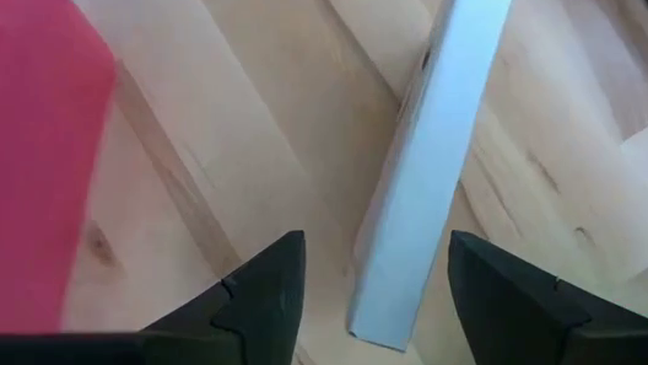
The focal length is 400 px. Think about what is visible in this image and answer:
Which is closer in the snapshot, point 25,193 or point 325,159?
point 25,193

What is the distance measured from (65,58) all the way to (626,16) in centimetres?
24.3

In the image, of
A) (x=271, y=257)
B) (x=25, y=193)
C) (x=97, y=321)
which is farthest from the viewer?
(x=97, y=321)

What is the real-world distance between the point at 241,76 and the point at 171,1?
0.155ft

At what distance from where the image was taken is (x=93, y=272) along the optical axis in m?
0.174

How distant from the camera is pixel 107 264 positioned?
0.572 ft

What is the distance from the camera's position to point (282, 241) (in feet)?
0.323

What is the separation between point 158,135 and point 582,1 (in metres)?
0.209

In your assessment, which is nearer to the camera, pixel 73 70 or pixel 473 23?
pixel 473 23

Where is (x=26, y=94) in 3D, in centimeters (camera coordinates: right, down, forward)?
(-9.2, -2.7, 12.7)

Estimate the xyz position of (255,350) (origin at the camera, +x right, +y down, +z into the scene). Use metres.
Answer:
(-0.011, 0.027, 0.064)

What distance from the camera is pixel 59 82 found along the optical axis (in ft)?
0.466

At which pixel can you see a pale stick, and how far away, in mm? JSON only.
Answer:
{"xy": [428, 166], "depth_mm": 93}

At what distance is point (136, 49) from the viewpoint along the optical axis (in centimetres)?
18.3

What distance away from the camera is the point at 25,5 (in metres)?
0.121

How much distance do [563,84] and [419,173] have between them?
0.135 meters

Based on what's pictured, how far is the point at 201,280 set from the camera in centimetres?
17.4

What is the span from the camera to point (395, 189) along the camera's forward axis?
0.304ft
